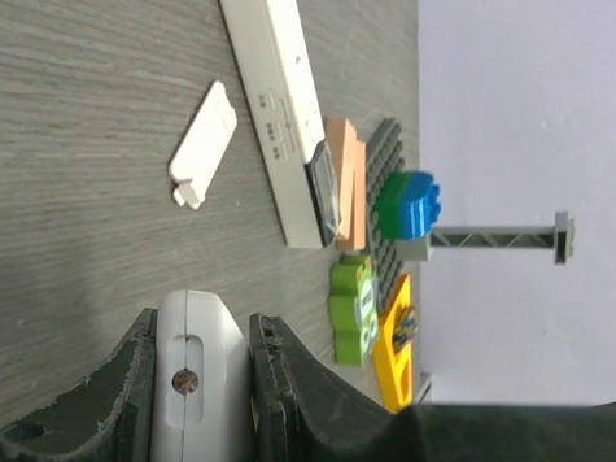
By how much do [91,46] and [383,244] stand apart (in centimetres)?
32.5

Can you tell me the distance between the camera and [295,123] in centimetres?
26.9

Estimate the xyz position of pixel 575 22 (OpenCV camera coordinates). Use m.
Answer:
(0.278, -0.219, 0.648)

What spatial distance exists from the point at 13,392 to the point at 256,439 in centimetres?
7.8

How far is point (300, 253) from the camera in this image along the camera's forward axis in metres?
0.334

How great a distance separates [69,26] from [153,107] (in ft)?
0.146

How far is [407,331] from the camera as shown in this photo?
48.8 centimetres

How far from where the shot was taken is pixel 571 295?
66.9cm

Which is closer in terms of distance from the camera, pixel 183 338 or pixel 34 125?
pixel 183 338

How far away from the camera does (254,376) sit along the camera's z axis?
11.2cm

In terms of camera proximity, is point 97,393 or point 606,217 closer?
point 97,393

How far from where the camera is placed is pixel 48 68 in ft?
0.512

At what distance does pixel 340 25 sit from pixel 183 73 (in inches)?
8.41

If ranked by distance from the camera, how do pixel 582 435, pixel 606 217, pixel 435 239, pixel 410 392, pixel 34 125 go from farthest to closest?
pixel 606 217 → pixel 410 392 → pixel 435 239 → pixel 34 125 → pixel 582 435

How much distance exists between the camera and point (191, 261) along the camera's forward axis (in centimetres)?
22.6

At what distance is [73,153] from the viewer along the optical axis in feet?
0.540

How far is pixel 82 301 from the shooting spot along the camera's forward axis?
16.7 cm

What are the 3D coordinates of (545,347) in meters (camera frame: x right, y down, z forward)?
(0.271, 0.135, 0.684)

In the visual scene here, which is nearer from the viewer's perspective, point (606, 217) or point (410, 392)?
point (410, 392)

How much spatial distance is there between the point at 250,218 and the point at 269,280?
0.038 meters

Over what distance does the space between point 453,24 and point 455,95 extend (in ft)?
0.266

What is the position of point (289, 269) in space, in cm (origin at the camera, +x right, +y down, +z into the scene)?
(-1.1, 2.2, 32.0)

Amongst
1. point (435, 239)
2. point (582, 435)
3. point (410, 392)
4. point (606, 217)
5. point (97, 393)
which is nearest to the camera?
point (582, 435)
